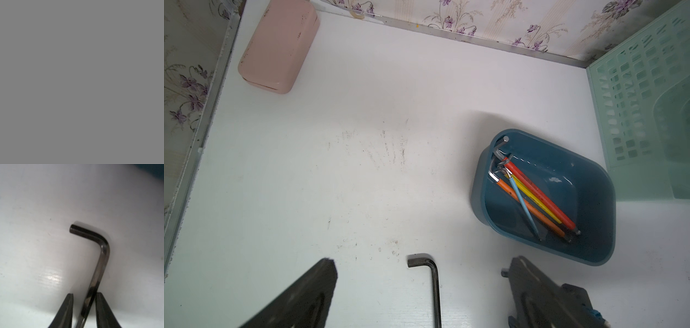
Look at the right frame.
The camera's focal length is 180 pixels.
Input: how much to nudge the hand left or right for the pink case at (277,47)
Output: left: 9.3 inches
Input: After a 8 inches push forward along its pointing axis, is the end effector still shy of the pink case at (277,47)?
Output: yes
Input: The pink case at (277,47): does the gripper go up or down in its camera picture to point straight at it?
Output: up
